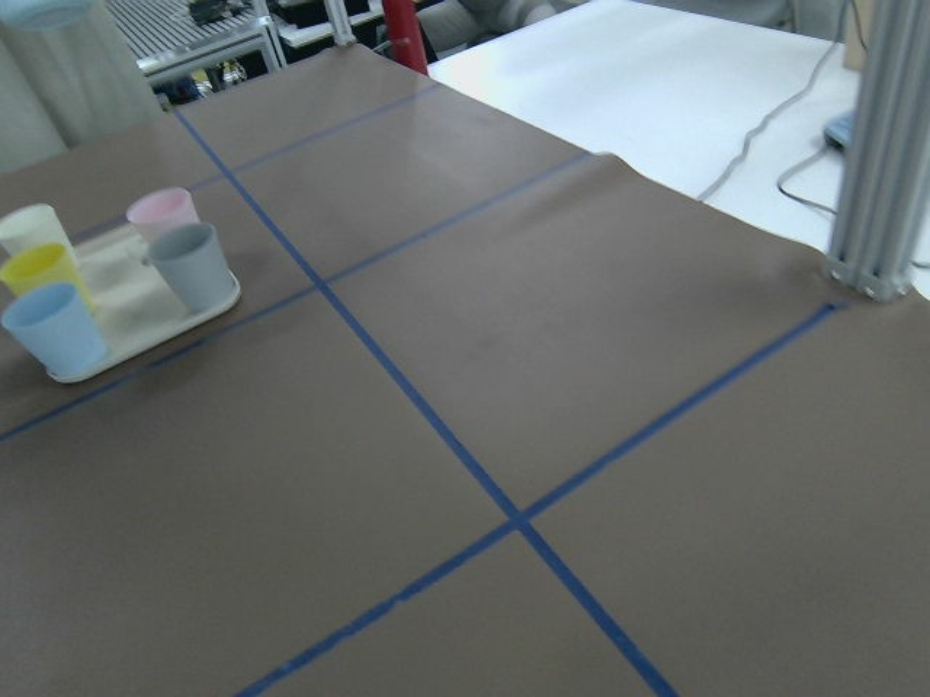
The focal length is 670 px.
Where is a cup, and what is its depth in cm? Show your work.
Location: (50, 320)
Opposite edges: (30, 291), (75, 374)
Size in the image = sqrt((75 - 30)^2 + (374 - 291)^2) = 94 px
Real size ≈ 10.0 cm
Distance = focal length * real size / size in the image = 670 * 10.0 / 94 = 71.3 cm
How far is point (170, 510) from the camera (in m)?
0.56
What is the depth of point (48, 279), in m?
0.74
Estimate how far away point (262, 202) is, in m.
0.96
